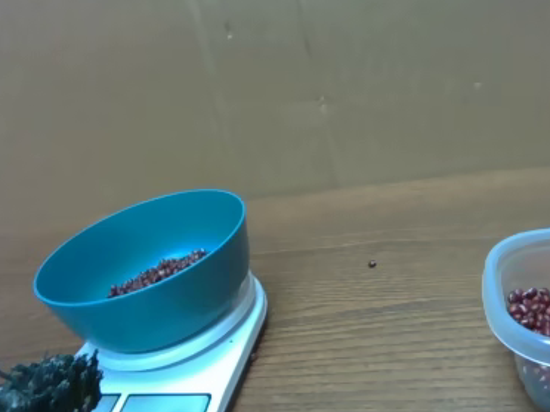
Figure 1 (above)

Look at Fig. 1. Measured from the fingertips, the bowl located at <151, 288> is 245mm away.
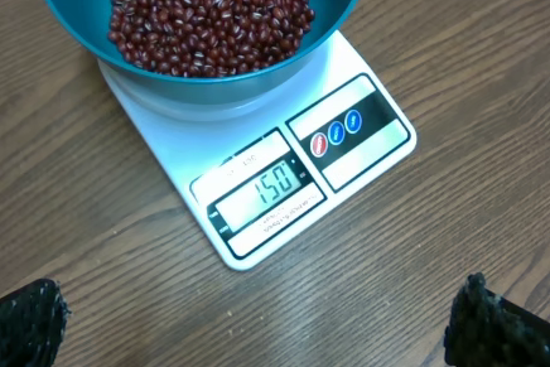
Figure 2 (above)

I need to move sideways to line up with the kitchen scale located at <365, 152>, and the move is 66mm to the right.
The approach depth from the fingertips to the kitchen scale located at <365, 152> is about 171mm.
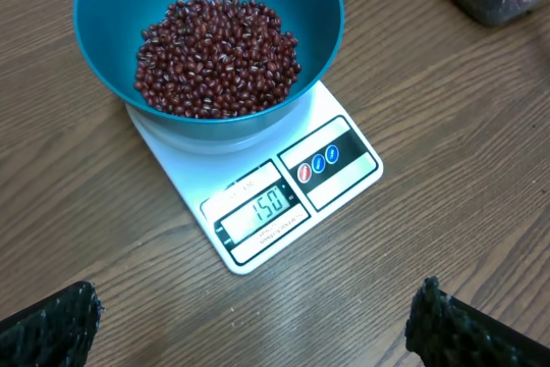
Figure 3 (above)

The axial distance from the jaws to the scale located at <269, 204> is 152mm.
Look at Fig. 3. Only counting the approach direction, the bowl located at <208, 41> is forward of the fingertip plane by 191mm.
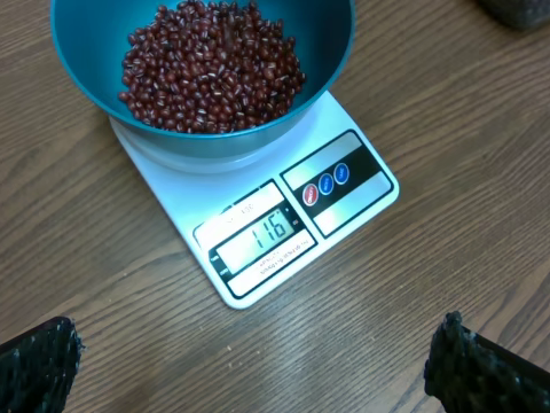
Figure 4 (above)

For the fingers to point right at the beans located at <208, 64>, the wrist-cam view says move up.
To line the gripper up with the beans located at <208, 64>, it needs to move 34mm to the left.
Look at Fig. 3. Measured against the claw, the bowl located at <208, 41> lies left.
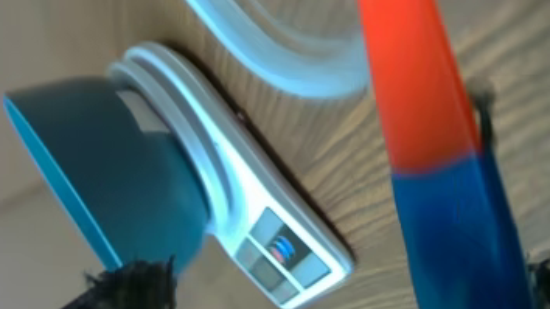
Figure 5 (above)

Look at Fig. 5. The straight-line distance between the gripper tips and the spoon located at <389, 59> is 48mm.
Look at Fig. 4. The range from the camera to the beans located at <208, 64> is 243mm.
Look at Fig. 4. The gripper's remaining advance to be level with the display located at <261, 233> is 149mm.
